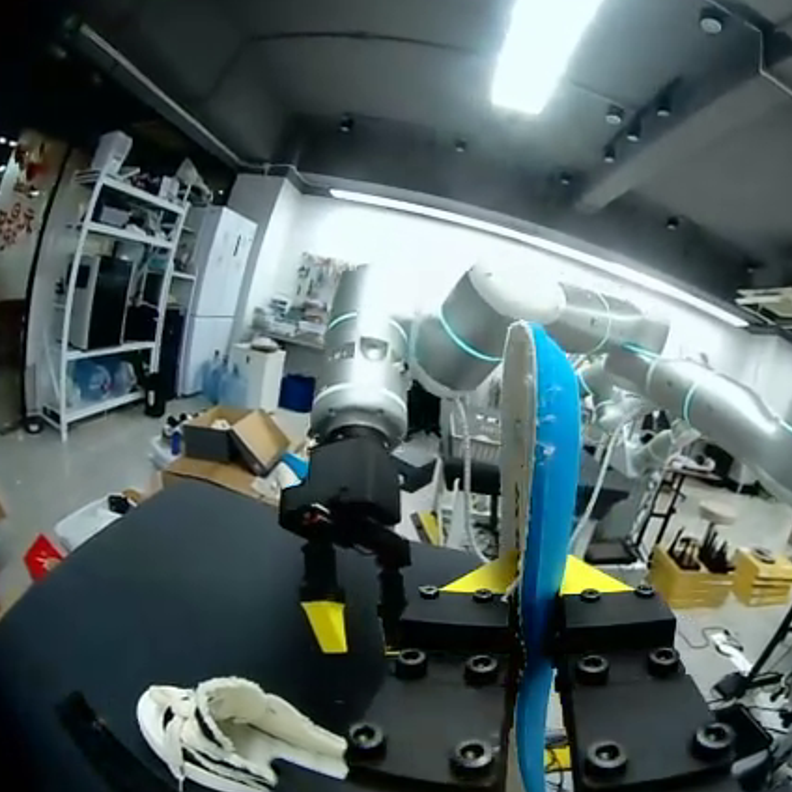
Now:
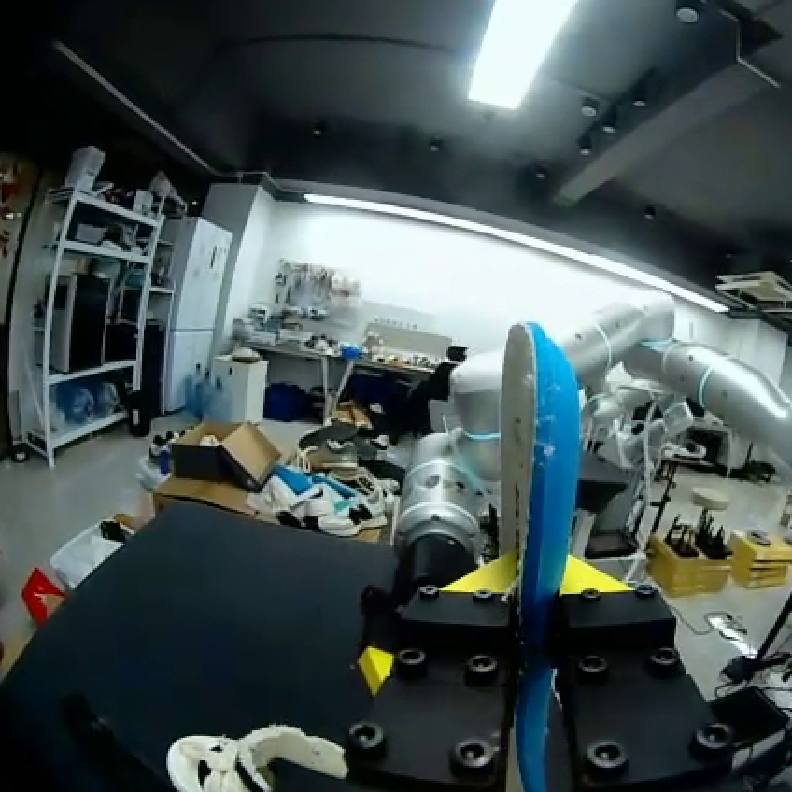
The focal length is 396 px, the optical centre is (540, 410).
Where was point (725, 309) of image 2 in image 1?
[744, 323]
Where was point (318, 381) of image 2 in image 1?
hidden
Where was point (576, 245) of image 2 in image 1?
[596, 252]
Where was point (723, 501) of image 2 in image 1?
[731, 516]
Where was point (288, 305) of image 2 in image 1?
[309, 297]
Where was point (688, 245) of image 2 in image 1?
[709, 257]
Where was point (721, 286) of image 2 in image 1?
[741, 300]
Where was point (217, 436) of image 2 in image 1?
[229, 420]
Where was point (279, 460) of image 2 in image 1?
[288, 448]
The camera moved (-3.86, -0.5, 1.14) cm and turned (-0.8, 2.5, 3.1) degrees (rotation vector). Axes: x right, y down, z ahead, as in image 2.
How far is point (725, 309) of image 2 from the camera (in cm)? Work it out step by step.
In image 1: (744, 323)
Lens distortion: too large to triangulate
Depth ≈ 557.5 cm
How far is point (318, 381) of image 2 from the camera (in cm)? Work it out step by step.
In image 1: hidden, so can't triangulate
Depth ≈ 394.1 cm
